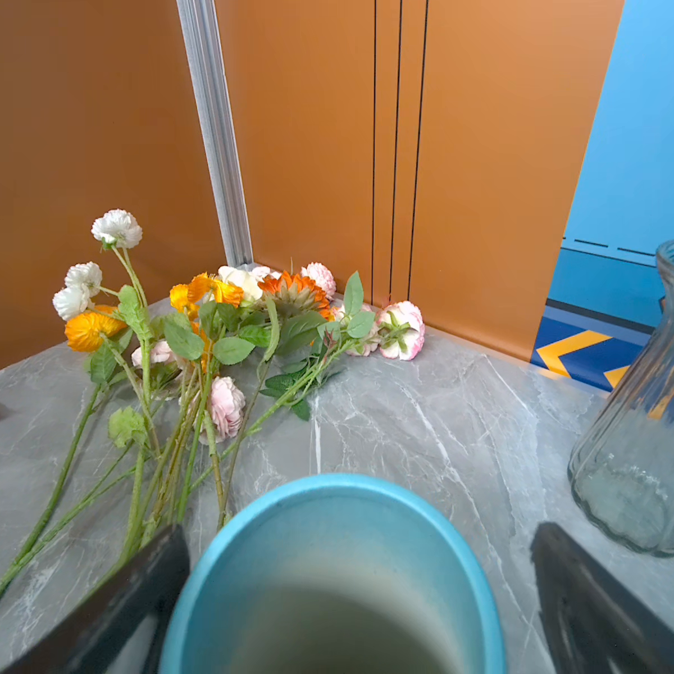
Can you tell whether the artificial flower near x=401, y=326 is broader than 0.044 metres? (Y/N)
Y
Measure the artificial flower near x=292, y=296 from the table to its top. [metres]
Its top is 0.093 metres up.
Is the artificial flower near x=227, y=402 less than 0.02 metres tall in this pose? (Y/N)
N
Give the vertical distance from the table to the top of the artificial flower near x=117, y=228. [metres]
It reaches 0.148 metres.
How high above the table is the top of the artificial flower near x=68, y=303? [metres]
Its top is 0.088 metres up.
